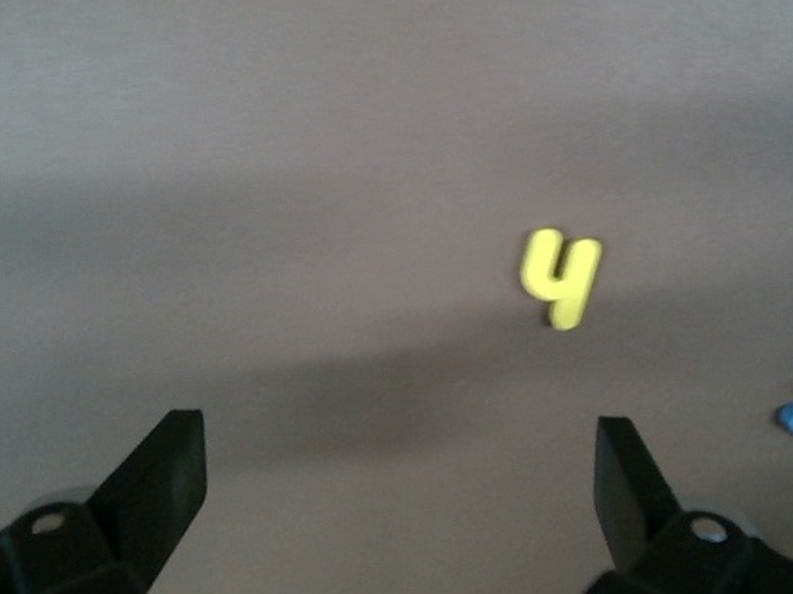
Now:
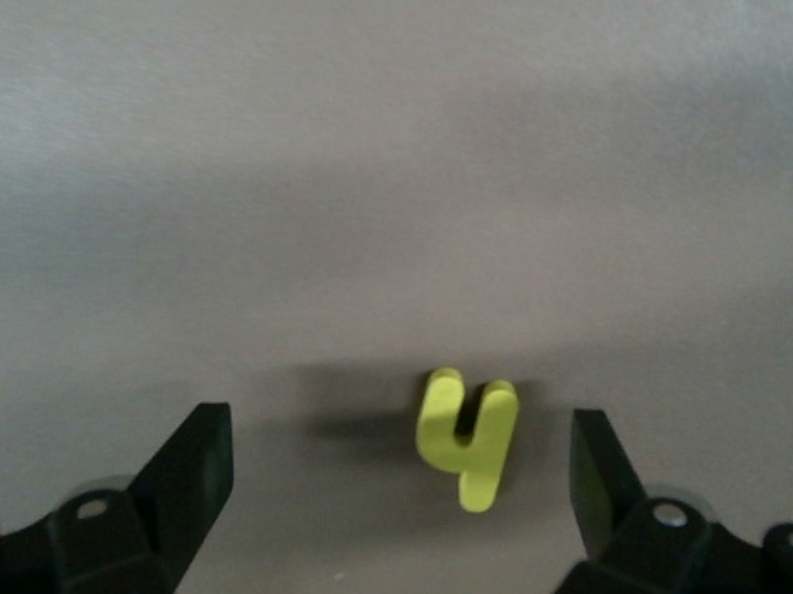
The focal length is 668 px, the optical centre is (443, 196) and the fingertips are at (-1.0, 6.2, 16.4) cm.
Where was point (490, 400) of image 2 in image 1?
[574, 247]
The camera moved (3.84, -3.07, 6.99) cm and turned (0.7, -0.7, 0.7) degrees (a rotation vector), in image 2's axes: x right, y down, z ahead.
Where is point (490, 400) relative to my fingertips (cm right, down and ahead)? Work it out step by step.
In image 1: (574, 247)
Lens distortion: small
With the camera's turn undone = (574, 247) rotated by (-0.7, 0.7, -0.7) degrees = (583, 254)
Parallax in y = 254 - 400 = -146 px
Pixels from centre = 254 - 196 = 58 px
Depth = (focal length × move down - pixels from centre × move ahead) / parallax = (668 × (-3.07) - 58 × 6.99) / (-146) = (-2050.76 - 405.42) / (-146) = -2456.18 / (-146) = 16.8 cm
Right of the camera = (x - centre x) × depth / focal length = (490 - 443) × 16.8 / 668 = 1.2 cm
Down from the camera = (y - centre y) × depth / focal length = (400 - 196) × 16.8 / 668 = 5.1 cm
From the fingertips = (right, down, depth) - fingertips = (1.2, 5.1, 16.8) - (-1.0, 6.2, 16.4) = (2.2, -1.1, 0.4) cm
Between the fingers? maybe
